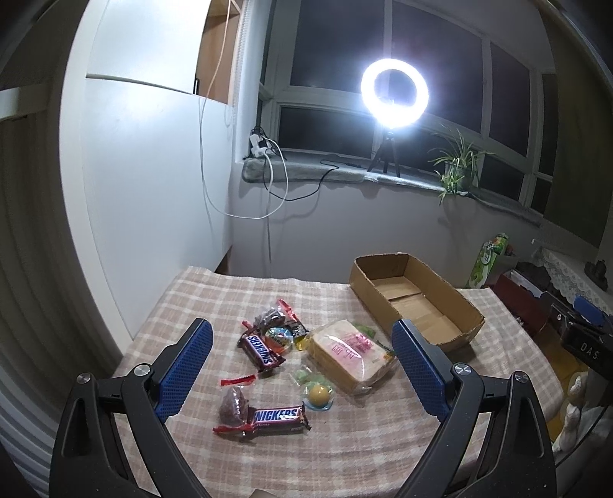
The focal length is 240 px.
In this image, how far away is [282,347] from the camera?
0.318 meters

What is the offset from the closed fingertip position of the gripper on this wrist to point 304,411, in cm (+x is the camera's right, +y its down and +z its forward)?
(0.2, 14.2, 9.4)

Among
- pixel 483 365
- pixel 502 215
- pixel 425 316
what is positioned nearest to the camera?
pixel 483 365

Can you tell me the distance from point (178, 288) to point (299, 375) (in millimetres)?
281

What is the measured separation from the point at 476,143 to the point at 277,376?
193.9cm

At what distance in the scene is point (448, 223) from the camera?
2.663 feet

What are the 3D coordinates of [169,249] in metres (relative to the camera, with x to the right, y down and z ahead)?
(-0.265, -0.010, 0.417)

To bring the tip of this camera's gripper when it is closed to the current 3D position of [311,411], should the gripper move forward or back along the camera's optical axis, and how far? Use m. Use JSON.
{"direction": "forward", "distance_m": 0.106}

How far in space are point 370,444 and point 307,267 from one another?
739 millimetres

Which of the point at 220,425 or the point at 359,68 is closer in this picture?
the point at 220,425

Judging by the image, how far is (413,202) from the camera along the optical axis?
78.4cm

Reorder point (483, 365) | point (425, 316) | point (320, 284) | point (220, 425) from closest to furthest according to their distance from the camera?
point (220, 425) → point (483, 365) → point (425, 316) → point (320, 284)

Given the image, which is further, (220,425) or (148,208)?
(148,208)

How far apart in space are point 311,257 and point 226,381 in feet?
2.213

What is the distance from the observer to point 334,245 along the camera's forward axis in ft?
2.847

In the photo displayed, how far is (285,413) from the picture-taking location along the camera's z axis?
0.217 m

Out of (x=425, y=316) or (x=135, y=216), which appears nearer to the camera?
(x=135, y=216)

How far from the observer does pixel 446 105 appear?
1.184m

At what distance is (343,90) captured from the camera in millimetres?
1207

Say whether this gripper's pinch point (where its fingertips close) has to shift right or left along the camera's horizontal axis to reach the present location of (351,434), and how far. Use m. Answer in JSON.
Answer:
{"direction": "right", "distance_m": 0.057}

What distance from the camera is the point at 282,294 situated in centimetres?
43.8

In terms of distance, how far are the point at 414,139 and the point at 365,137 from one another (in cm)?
34.5

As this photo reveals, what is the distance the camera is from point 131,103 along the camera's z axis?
21.6 cm

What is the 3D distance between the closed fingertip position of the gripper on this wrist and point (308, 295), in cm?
32.0

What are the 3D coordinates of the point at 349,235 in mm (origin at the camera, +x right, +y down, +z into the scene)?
(175, -71, 849)

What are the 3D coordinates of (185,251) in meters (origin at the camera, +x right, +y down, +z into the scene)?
(-0.266, -0.006, 0.492)

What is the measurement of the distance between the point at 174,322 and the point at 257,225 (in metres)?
0.554
